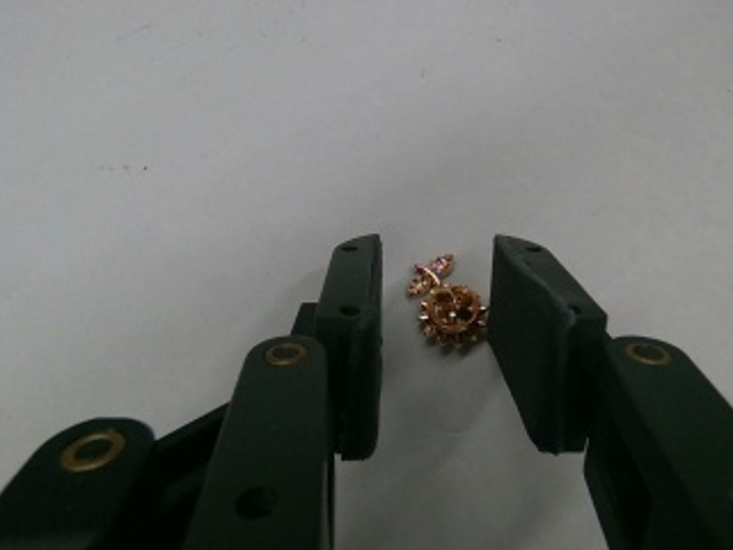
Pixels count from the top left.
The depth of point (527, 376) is 0.081 meters.
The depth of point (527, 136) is 0.125 meters.
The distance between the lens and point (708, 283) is 0.109 meters.
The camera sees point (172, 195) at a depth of 0.123 meters.
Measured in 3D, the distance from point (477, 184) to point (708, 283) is 0.058 meters.
